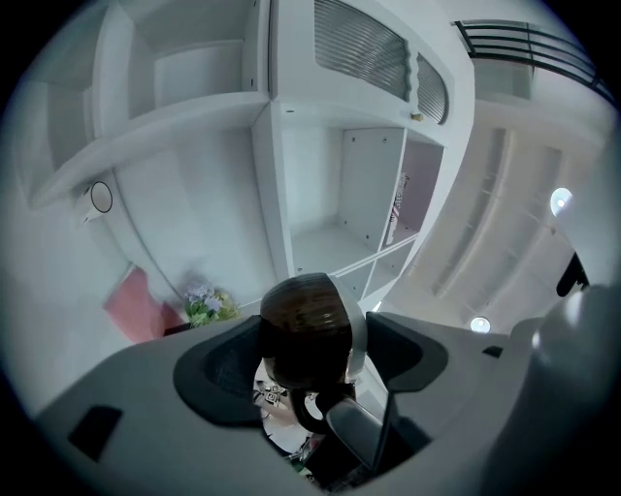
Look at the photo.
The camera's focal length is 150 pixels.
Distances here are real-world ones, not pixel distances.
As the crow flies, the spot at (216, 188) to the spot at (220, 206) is 6 cm.
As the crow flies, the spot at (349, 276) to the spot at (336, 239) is 24 cm.
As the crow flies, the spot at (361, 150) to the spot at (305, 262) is 41 cm.
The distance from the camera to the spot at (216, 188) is 38 cm.
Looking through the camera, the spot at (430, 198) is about 53 cm away.
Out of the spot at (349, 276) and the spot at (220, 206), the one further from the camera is the spot at (349, 276).
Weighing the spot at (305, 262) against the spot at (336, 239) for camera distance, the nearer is the spot at (305, 262).
